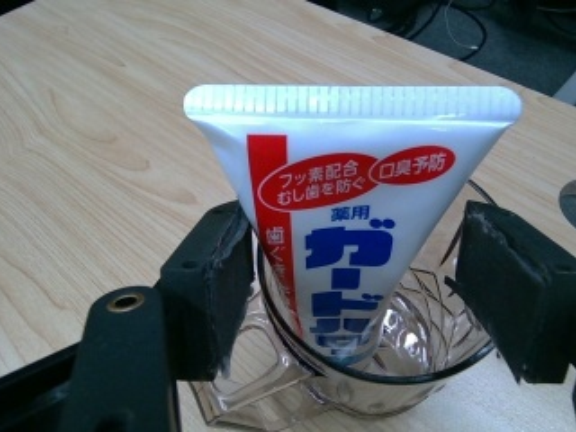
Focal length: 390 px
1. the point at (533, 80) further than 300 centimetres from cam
Nope.
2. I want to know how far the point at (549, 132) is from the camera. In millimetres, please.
Around 263 millimetres.
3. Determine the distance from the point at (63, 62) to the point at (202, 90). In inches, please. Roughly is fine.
Around 14 inches.
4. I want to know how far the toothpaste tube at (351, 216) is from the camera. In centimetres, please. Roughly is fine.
Around 7 centimetres.
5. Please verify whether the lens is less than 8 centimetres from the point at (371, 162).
Yep.
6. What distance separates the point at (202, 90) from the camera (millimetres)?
Around 72 millimetres.
